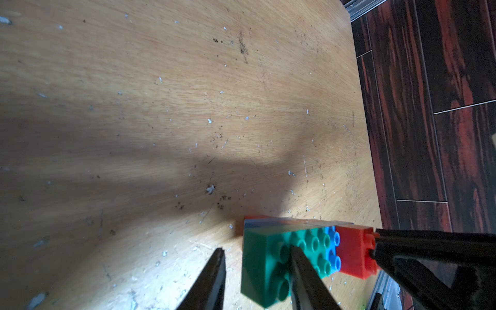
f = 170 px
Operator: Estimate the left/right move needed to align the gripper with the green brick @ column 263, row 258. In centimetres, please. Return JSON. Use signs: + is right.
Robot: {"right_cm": 0.4}
